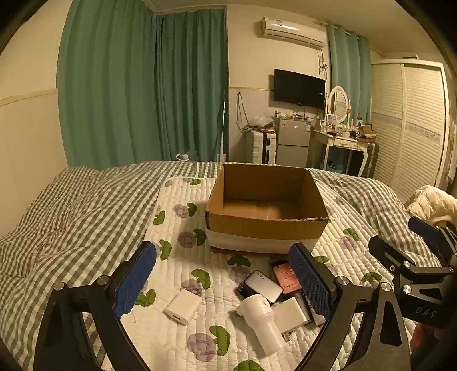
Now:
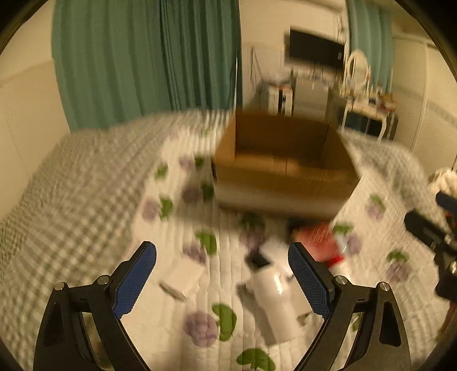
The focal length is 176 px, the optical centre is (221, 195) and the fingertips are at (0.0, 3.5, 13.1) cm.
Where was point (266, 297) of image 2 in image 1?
[254, 319]
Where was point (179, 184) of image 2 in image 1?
[175, 229]
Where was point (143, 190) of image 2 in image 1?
[144, 233]
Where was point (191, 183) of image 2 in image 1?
[185, 228]
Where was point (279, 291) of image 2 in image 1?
[265, 313]
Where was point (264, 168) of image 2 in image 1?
[249, 214]
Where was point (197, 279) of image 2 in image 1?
[195, 308]
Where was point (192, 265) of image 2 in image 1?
[190, 296]
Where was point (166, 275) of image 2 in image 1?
[169, 304]
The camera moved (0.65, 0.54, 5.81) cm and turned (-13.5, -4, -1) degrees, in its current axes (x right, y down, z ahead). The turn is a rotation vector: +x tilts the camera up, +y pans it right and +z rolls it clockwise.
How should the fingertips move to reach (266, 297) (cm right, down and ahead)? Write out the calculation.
Match in image 1: (254, 319)
Lens distortion: too large to triangulate
Depth ≈ 16.4 cm
Right of the camera ≈ 4.8 cm
Down from the camera ≈ 11.2 cm
From the fingertips = (right, down, depth) − fingertips = (4.8, 11.2, 16.4) − (0.0, 3.5, 13.1) = (4.8, 7.7, 3.3) cm
Between the fingers? no
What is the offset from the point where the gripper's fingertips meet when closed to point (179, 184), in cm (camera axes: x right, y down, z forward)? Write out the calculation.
Match in image 1: (175, 229)
Lens distortion: small
Corrected for the turn = (175, 229) rotated by (13.5, 4, 1) degrees = (188, 186)
Disparity in x = 188 − 179 = 9 px, too small to triangulate
Depth ≈ 34.0 cm
Right of the camera ≈ -8.3 cm
Down from the camera ≈ -2.2 cm
From the fingertips = (right, down, depth) − fingertips = (-8.3, -2.2, 34.0) − (0.0, 3.5, 13.1) = (-8.3, -5.7, 20.9) cm
Between the fingers? no
